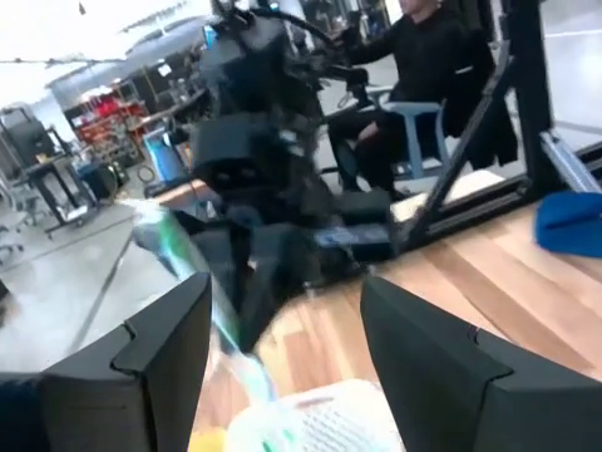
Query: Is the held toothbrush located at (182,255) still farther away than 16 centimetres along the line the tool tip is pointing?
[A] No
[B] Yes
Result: A
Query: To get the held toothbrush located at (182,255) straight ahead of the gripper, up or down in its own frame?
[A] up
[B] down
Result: B
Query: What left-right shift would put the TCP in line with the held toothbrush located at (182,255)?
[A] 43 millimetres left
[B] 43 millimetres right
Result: A
